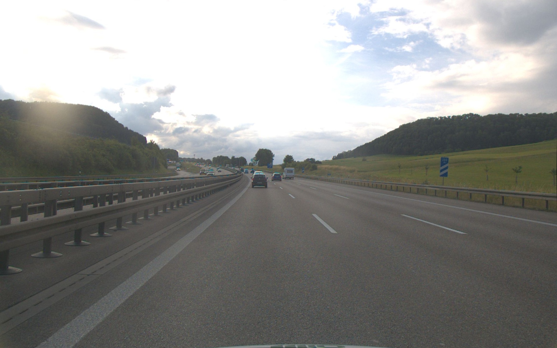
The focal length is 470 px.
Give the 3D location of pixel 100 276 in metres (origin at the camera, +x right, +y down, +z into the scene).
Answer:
(-2.77, 1.53, 7.12)

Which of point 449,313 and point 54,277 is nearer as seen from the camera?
point 449,313

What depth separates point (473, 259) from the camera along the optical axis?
885 centimetres

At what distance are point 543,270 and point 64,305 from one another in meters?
7.37

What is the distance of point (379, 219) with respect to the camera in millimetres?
17042

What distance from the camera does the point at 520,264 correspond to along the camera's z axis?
8.93 meters

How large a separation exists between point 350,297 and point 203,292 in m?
1.93

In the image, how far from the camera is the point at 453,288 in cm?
660

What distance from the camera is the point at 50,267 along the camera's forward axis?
748 cm

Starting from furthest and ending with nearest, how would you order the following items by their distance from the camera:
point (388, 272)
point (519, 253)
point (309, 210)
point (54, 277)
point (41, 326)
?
point (309, 210) > point (519, 253) > point (388, 272) > point (54, 277) > point (41, 326)

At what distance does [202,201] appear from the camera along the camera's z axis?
25.9 meters

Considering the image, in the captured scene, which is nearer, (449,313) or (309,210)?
(449,313)

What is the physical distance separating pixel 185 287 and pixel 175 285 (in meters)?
0.26

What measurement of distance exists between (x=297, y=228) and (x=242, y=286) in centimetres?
745

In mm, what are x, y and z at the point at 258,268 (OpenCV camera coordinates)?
(-421, 1565, 7914)

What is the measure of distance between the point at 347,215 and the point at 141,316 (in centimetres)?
1422

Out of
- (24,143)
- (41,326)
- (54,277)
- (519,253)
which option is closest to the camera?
(41,326)

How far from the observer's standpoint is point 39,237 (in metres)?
6.85

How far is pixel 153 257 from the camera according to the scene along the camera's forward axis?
346 inches

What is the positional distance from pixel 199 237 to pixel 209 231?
145 centimetres

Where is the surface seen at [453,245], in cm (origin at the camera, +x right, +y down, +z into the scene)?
(390, 162, 1072)

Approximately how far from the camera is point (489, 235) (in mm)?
12679

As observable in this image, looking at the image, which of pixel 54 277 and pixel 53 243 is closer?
pixel 54 277
